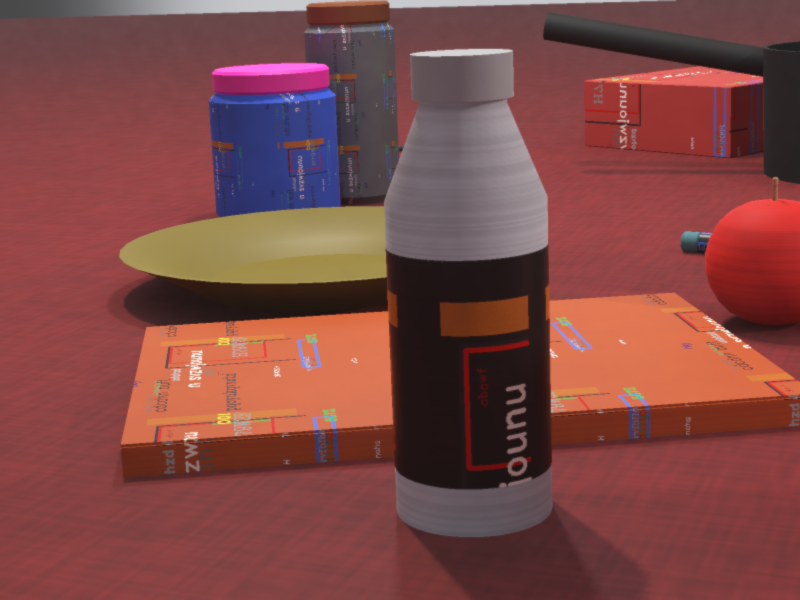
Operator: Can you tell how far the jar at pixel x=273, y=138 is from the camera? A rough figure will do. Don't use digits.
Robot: ninety-four centimetres
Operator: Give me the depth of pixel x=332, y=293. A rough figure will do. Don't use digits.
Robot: sixty-nine centimetres
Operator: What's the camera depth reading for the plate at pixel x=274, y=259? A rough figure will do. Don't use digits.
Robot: eighty-three centimetres
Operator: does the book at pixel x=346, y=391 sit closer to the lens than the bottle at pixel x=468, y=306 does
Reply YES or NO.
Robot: NO
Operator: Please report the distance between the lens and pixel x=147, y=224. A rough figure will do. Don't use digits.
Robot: ninety-nine centimetres
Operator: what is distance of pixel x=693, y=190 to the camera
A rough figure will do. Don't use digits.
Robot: one hundred four centimetres
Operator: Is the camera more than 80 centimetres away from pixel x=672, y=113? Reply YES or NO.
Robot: YES
